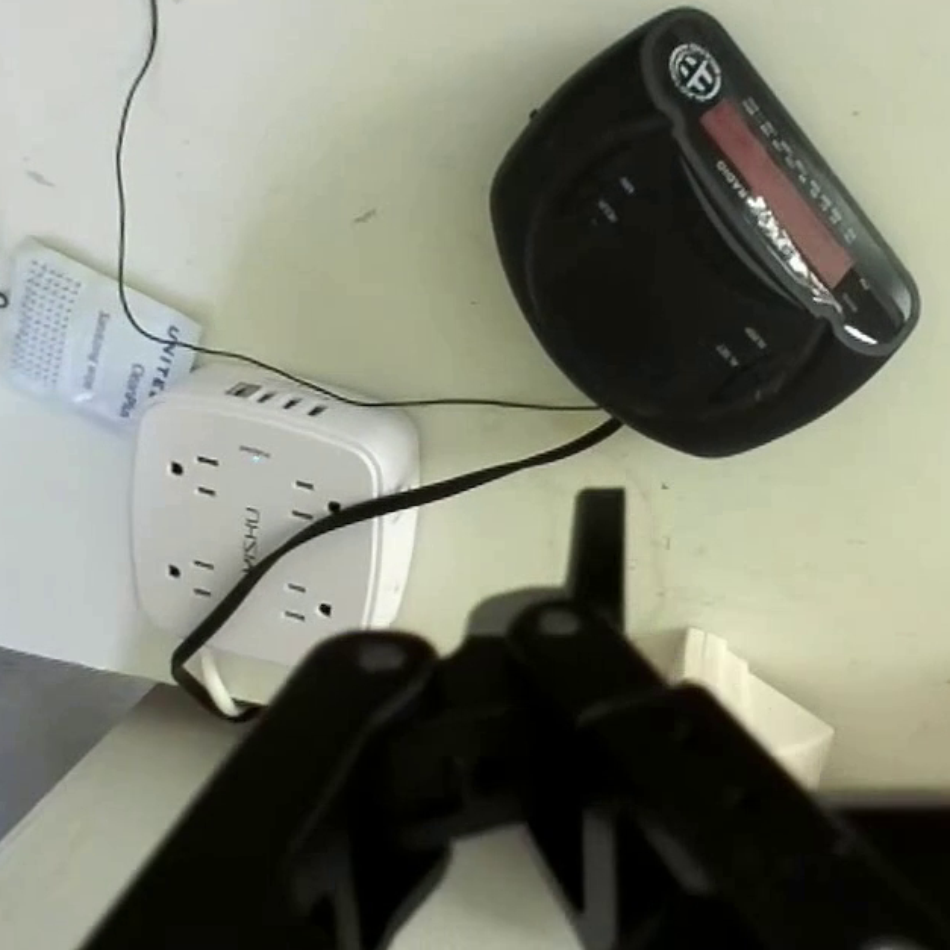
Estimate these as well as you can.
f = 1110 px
Width across the black clock radio, please.
10.9 centimetres
Please give distance of the black clock radio seen at [709, 278] from the white power block seen at [258, 455].
18.1 centimetres
